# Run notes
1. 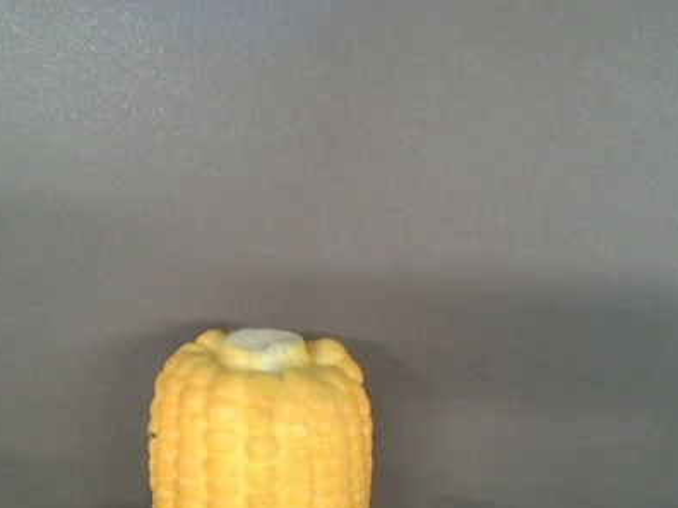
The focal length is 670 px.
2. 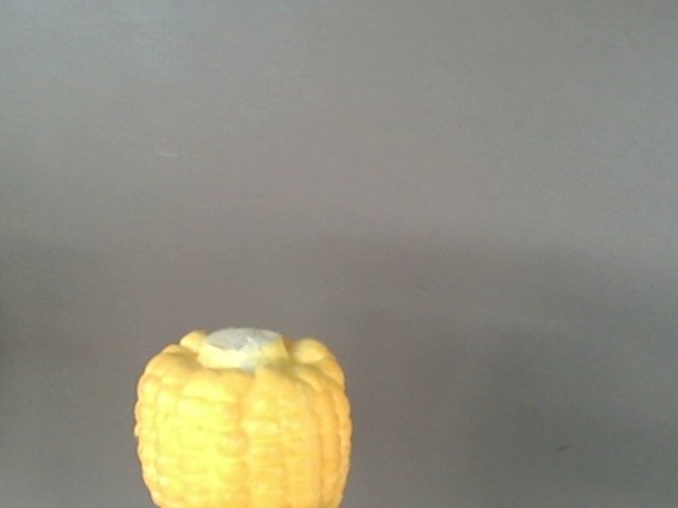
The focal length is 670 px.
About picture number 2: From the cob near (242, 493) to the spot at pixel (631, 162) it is 29.7 cm.
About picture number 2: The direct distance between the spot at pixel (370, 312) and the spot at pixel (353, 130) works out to 9.8 cm.
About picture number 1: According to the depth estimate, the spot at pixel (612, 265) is 17.2 cm from the camera.
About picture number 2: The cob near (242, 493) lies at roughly 13.0 cm from the camera.
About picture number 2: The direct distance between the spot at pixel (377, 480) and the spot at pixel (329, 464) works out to 26.7 cm.
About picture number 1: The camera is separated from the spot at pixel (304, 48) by 16.4 cm.
